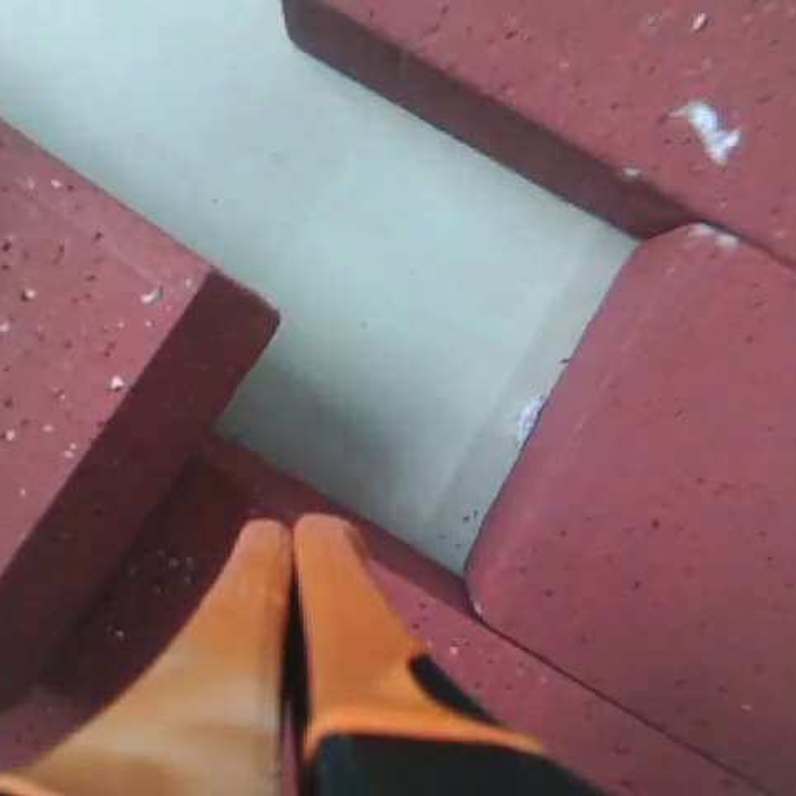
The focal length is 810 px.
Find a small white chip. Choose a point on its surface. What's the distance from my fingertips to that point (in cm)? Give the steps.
Where the fingertips would meet: pixel (296, 579), depth ≈ 12.0 cm
Small white chip: pixel (705, 125), depth ≈ 20.7 cm
Ahead = object depth - fingertip depth = 20.7 - 12.0 = 8.7 cm
Right of the fingertips ≈ 10.2 cm
Down from the fingertips ≈ -9.1 cm
Total distance = √(ahead² + right² + down²) = √(8.7² + 10.2² + (-9.1)²) = 16.2 cm
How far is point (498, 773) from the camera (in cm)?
6.2
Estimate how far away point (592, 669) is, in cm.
21.0
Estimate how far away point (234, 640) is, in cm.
8.3
